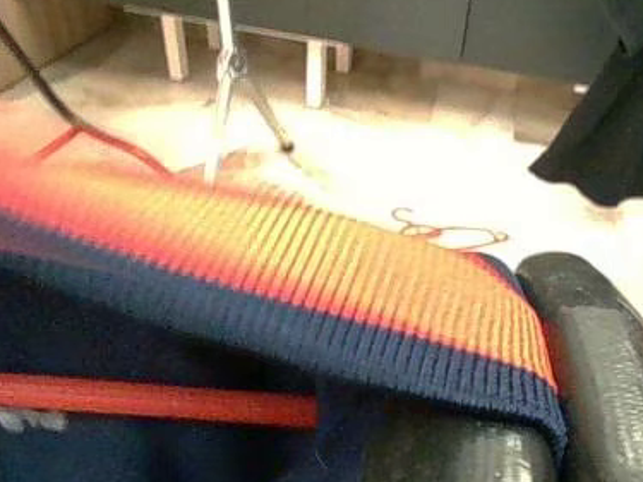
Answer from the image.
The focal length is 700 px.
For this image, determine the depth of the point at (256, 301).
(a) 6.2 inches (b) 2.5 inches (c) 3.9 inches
b
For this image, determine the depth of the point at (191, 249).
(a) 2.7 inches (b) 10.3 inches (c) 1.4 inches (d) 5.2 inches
a
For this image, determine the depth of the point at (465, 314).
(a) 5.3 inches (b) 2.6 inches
b
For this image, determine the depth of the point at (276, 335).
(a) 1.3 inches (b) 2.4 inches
b
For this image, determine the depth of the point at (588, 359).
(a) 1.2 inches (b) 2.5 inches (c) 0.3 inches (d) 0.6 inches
b
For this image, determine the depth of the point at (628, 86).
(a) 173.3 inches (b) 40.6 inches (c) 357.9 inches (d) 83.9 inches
b
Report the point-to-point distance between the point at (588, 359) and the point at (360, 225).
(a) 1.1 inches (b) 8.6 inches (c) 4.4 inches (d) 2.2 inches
a
